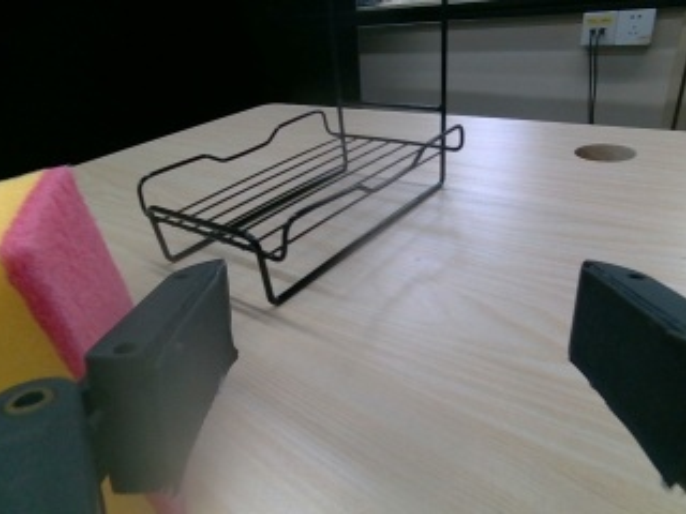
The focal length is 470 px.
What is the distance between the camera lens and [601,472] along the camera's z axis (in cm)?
15.5

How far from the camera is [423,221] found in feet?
1.09

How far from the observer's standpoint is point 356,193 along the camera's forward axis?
39.3 cm

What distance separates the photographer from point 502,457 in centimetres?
16.6

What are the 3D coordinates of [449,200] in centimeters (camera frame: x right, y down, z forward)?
(8.2, -4.4, 35.7)

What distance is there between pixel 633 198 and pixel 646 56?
1128 mm

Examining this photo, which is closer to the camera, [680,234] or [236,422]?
[236,422]

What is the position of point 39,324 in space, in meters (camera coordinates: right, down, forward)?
(-0.070, 0.016, 0.109)

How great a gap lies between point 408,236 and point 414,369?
0.405ft

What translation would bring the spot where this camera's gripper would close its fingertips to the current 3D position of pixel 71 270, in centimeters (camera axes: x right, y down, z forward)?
(-8.5, -0.5, 1.4)

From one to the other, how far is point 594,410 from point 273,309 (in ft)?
0.54

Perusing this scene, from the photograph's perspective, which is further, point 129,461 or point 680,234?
point 680,234

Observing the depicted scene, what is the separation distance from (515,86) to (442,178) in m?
1.19

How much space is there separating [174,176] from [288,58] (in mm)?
978

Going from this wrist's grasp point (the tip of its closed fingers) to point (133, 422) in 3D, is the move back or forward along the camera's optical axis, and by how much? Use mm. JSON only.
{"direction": "back", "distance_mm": 45}

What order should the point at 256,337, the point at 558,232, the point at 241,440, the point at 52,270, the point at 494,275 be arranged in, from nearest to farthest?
the point at 52,270
the point at 241,440
the point at 256,337
the point at 494,275
the point at 558,232

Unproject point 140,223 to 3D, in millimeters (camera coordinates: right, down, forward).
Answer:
(-170, -28, 396)

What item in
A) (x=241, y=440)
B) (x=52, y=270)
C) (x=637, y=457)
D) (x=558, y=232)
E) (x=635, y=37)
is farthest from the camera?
(x=635, y=37)

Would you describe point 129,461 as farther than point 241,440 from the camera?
No

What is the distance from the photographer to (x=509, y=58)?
1.36 m

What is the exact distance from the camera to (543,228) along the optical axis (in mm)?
302

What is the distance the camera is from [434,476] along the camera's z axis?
0.16m

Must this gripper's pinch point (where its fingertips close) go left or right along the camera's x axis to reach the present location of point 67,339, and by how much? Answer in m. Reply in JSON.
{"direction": "left", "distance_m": 0.079}

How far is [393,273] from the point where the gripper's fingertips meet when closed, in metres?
0.17

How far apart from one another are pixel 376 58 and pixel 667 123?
0.92 meters

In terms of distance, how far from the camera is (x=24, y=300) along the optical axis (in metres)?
0.11

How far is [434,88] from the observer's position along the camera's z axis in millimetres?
1553
